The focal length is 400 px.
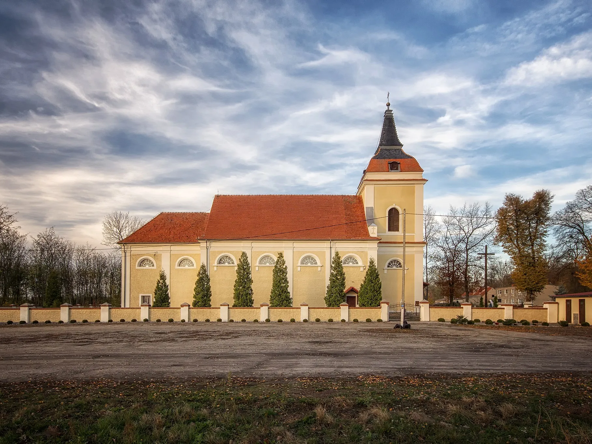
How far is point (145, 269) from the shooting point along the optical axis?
107ft

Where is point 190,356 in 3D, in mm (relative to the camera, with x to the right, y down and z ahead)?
(-3311, 4230, 12281)

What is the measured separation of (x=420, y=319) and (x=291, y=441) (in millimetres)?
24018

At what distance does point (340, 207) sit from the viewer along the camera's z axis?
116ft

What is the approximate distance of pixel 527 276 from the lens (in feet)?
111

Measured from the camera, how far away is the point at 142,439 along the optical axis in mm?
5904

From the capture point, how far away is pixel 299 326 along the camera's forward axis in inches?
928

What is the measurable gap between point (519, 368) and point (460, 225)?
3308 cm

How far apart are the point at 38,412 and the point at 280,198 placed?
3034cm

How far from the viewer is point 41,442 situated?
5.69m

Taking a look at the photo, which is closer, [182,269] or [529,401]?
[529,401]

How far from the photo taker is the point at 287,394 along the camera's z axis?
7.75 metres

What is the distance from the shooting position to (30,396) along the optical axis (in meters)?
7.55

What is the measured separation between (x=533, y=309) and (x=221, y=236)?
23.2 meters

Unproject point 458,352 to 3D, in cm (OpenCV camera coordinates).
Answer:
(540, 437, 1345)

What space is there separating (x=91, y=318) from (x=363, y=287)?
1950cm

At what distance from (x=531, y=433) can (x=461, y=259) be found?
37005 millimetres

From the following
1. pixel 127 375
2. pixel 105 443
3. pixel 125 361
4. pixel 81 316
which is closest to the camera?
pixel 105 443

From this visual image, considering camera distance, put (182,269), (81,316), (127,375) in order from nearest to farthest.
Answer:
(127,375) → (81,316) → (182,269)

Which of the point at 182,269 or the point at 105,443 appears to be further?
the point at 182,269

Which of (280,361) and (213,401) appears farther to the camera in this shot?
(280,361)

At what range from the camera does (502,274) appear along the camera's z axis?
73.3m

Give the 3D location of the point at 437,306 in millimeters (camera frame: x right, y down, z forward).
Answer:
(9921, 5958, 28142)
